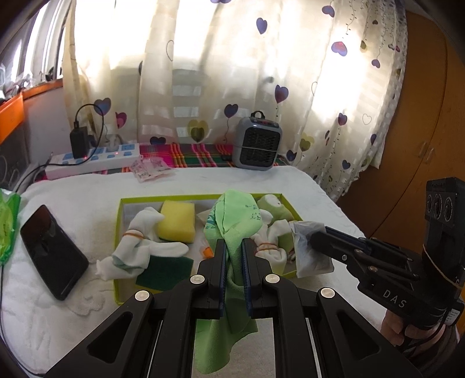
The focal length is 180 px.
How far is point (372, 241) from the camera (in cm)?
13.7
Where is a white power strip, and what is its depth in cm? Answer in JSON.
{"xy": [93, 160], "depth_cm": 29.9}
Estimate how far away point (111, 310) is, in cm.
13.4
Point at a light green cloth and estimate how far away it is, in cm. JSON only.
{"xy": [232, 221], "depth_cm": 14.2}
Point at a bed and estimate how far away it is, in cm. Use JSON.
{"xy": [305, 186], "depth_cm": 44.5}
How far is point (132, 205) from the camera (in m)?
0.23
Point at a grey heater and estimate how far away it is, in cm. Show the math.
Pixel: (257, 144)
Endpoints: (233, 139), (278, 149)
Size in pixels = √((278 - 233)² + (149 - 139)²) = 46 px
Actual size ≈ 11.3 cm
Depth = focal length × actual size / size in pixels = 180 × 11.3 / 46 = 44.2 cm
